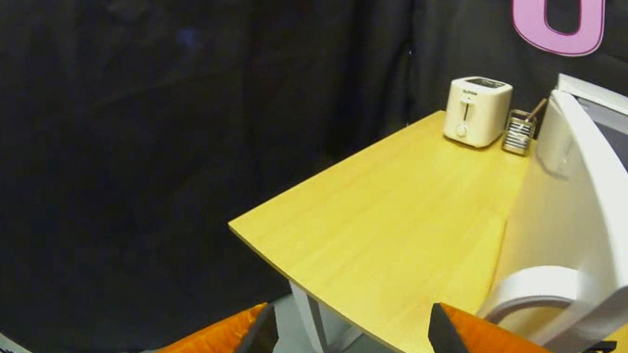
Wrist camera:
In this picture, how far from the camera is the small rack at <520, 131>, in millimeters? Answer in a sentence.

The z-distance from the camera to the small rack at <520, 131> is 578 mm.

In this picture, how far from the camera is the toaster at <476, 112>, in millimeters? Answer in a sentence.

The z-distance from the camera to the toaster at <476, 112> is 572 mm.

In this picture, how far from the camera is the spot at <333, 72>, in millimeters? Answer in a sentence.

The z-distance from the camera to the spot at <333, 72> is 687 mm.

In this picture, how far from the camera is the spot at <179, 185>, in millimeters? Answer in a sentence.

The z-distance from the camera to the spot at <179, 185> is 564 mm.

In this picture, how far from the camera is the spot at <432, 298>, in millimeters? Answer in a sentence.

The z-distance from the camera to the spot at <432, 298> is 293 mm.

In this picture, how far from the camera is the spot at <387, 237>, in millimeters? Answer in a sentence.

The z-distance from the camera to the spot at <387, 237> is 390 mm.

